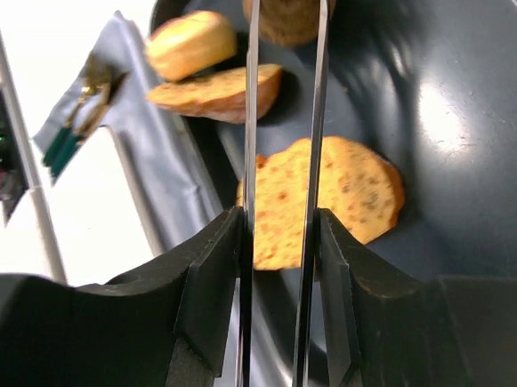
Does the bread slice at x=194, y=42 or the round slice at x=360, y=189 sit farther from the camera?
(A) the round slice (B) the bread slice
B
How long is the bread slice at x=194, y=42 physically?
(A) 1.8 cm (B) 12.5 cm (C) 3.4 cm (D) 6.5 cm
D
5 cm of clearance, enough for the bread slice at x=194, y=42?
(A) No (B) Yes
B
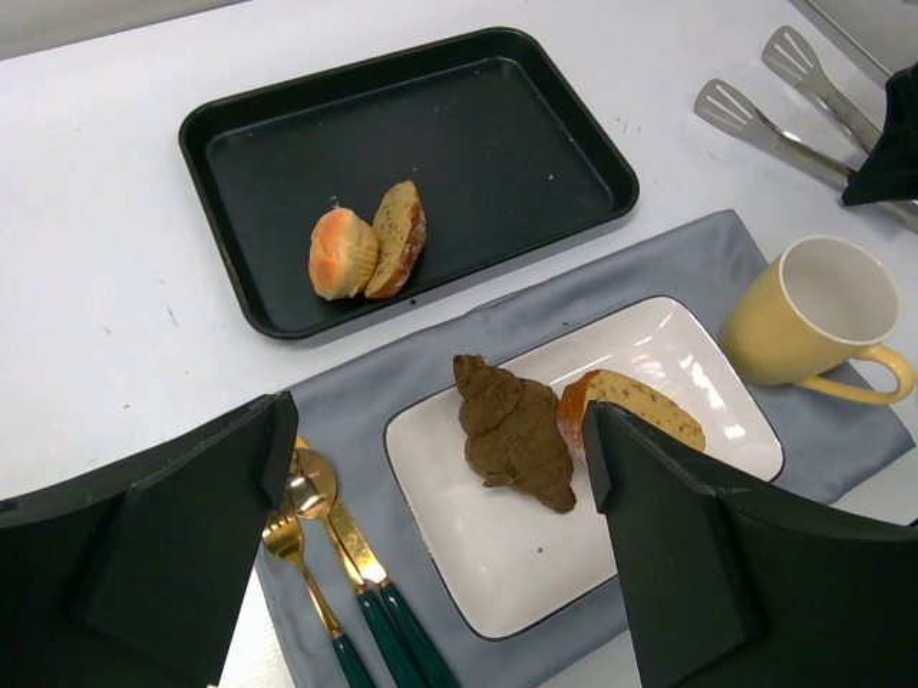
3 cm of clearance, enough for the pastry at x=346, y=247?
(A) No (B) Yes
A
